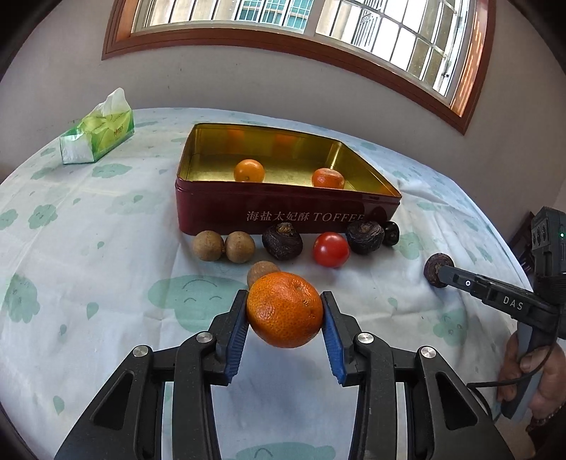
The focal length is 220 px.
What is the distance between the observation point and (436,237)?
0.279m

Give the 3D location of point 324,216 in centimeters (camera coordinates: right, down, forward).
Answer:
(3.8, -2.2, 20.4)

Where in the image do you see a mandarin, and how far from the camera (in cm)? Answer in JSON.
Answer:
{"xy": [285, 310], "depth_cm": 9.6}

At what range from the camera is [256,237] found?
7.65 inches

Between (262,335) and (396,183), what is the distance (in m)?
0.383

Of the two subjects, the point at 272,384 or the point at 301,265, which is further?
the point at 301,265

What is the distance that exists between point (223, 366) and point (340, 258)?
0.130 meters

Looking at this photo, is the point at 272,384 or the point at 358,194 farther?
the point at 358,194

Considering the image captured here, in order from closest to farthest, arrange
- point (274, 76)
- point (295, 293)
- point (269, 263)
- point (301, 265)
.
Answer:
1. point (295, 293)
2. point (269, 263)
3. point (301, 265)
4. point (274, 76)

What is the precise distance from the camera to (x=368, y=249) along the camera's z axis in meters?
0.197

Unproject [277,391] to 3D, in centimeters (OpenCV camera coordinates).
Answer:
(-0.4, 8.8, 10.4)

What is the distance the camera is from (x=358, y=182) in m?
0.307

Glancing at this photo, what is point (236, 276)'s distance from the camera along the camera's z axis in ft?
0.519

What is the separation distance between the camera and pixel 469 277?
0.500ft

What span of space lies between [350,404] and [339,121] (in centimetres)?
78.5

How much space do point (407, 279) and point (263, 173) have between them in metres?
0.194

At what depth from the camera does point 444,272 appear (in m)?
0.181

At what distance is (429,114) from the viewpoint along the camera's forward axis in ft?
2.062

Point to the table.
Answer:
(88, 219)
